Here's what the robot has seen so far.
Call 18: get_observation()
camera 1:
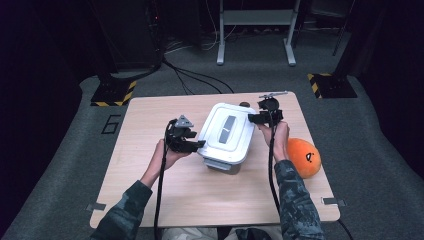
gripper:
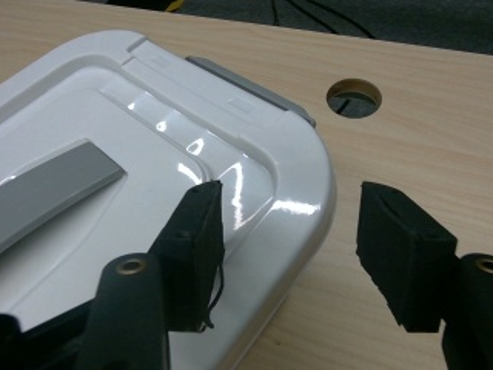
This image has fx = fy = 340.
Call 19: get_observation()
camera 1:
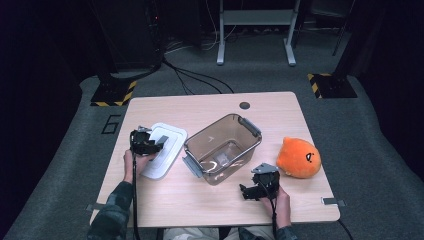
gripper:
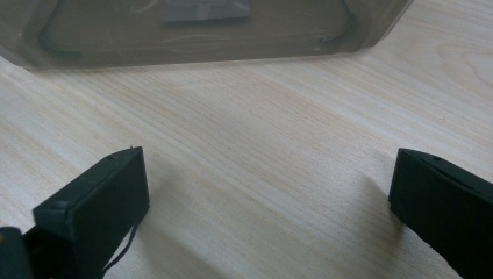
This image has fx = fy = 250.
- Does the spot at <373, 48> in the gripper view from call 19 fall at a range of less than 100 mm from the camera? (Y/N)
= N.
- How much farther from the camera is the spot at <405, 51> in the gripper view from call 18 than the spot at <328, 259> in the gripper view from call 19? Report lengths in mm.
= 237
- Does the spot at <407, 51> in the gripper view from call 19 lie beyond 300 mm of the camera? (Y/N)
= N.
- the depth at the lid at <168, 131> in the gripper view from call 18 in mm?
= 164
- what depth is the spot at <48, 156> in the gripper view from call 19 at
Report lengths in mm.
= 108
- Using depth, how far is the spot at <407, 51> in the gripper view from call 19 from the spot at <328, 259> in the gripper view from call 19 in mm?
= 115
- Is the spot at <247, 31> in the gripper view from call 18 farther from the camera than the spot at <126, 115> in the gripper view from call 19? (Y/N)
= Y.
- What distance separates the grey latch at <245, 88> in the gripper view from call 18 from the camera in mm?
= 164
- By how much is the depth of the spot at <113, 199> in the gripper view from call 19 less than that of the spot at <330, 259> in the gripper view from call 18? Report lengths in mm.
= 169
